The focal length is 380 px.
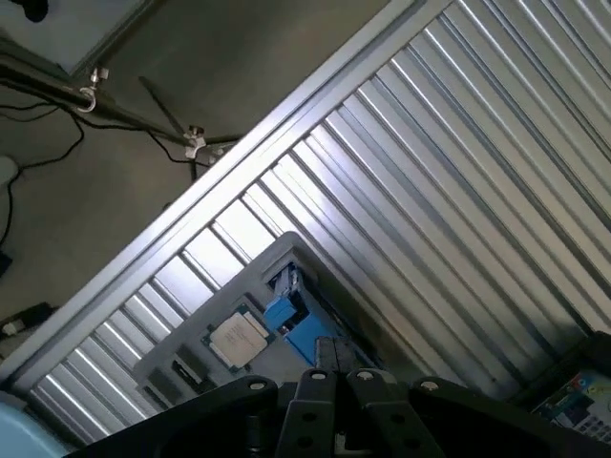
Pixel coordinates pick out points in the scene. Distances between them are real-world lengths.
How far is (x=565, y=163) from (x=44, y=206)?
4.382ft

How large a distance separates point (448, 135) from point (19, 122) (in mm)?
1313

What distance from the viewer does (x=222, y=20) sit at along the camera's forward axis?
43.97 inches

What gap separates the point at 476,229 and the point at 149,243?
0.307 m

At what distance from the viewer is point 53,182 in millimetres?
1156

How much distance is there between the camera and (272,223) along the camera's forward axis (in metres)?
0.350

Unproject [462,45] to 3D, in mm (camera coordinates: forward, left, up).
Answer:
(337, -143, 170)

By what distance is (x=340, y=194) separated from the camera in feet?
1.139

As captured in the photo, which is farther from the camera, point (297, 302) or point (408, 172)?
point (408, 172)

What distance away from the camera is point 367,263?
1.158 ft

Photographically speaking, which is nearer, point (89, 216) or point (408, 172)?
point (408, 172)

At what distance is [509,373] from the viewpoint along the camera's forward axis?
0.365m

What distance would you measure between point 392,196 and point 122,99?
108.0cm

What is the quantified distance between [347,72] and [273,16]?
93.6 cm

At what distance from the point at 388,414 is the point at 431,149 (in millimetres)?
303

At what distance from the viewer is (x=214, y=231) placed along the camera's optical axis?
351 millimetres

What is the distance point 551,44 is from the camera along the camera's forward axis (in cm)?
33.7

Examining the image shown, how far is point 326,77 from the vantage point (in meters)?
0.337

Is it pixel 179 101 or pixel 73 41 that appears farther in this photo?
pixel 179 101

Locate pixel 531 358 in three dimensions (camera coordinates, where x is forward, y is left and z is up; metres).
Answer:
(0.363, -0.221, -0.122)

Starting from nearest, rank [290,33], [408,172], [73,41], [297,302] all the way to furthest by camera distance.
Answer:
[297,302], [408,172], [73,41], [290,33]

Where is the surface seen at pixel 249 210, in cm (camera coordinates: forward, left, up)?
(34.9, 5.1, 2.1)

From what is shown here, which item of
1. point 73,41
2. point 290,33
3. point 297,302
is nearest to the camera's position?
point 297,302
